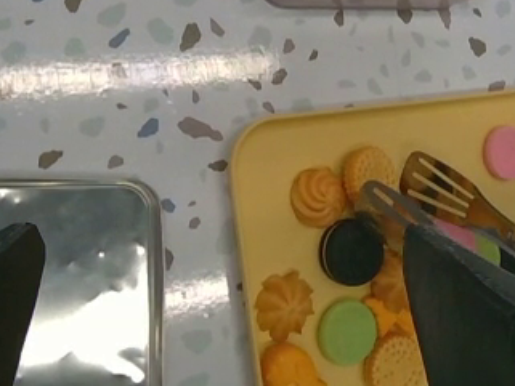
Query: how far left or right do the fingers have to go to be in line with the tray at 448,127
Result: 16.1 centimetres to the right.
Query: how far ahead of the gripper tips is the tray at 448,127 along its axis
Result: 24.5 centimetres.
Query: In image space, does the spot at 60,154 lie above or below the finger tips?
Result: Above.
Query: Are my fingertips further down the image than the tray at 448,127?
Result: Yes.
